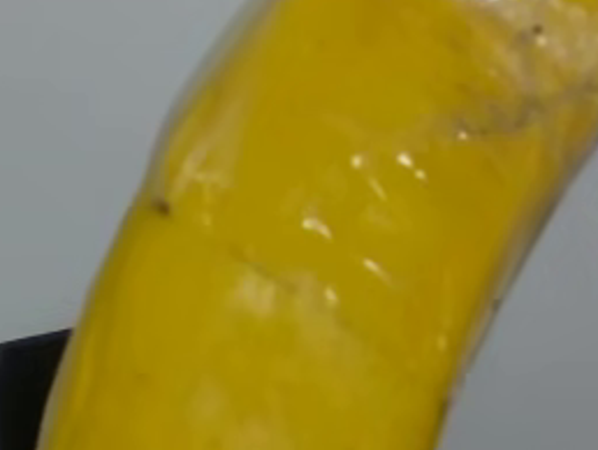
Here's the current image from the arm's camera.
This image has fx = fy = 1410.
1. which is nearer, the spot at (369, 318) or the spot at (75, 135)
The spot at (369, 318).
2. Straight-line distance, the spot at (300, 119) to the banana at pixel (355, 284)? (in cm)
1.2 cm.
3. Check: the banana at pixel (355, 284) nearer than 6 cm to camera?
Nope.
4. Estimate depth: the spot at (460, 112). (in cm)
10.3 cm.
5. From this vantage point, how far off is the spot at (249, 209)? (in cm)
9.8 cm.
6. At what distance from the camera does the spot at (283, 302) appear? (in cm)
9.7 cm.
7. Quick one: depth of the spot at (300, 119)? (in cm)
10.1 cm.
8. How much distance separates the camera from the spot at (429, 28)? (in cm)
10.4 cm.
